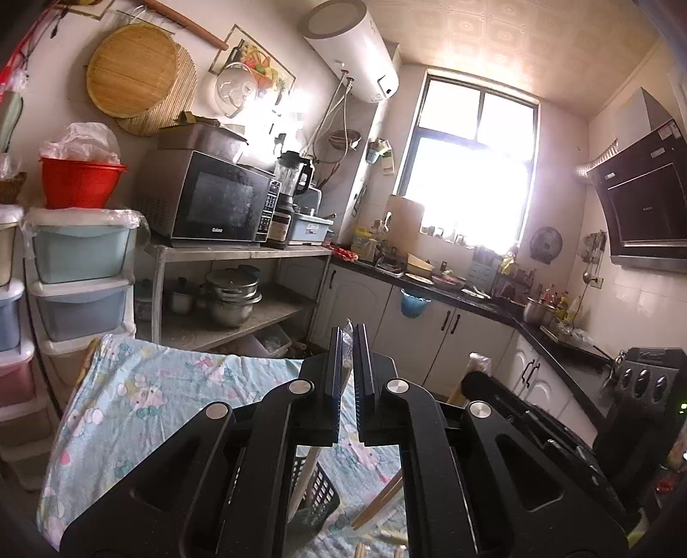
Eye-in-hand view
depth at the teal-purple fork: Can't see any teal-purple fork.
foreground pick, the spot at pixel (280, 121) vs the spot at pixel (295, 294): The spot at pixel (280, 121).
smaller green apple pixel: No smaller green apple in this image.
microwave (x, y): (215, 206)
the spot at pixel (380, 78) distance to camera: 1.43 m.
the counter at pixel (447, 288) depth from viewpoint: 1.62 m.
